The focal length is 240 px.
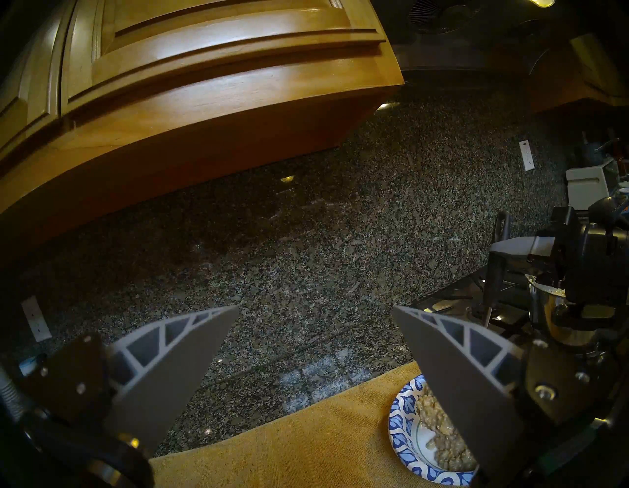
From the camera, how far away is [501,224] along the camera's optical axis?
27.3cm

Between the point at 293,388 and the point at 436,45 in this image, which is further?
the point at 436,45

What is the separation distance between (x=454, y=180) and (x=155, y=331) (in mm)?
791

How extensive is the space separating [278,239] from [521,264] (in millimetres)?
448

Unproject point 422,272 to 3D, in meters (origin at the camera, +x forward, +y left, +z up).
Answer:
(0.662, -0.309, -0.080)

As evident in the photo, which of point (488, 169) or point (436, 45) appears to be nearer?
point (436, 45)

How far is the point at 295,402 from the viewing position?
421 mm

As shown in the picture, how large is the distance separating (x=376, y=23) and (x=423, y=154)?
1.418ft

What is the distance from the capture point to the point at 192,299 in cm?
51.5

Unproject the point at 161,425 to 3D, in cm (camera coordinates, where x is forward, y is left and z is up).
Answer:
(6.6, 5.1, -6.0)

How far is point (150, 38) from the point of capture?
0.207 metres

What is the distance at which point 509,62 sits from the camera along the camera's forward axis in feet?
2.099

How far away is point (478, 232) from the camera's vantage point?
709mm

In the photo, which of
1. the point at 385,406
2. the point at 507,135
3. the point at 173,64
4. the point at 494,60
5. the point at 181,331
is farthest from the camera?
the point at 507,135

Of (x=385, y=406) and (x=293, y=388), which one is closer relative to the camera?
(x=385, y=406)

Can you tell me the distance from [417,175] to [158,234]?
2.169 ft

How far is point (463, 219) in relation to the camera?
0.689 metres

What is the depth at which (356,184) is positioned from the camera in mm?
594

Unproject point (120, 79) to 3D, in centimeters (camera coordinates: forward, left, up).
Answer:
(20.4, 21.0, 17.9)

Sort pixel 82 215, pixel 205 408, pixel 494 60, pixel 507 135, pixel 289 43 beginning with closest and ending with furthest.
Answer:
pixel 289 43, pixel 82 215, pixel 205 408, pixel 494 60, pixel 507 135

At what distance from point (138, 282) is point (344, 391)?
0.480 m

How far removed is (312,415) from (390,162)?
0.592 meters

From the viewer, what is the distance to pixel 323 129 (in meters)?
0.423
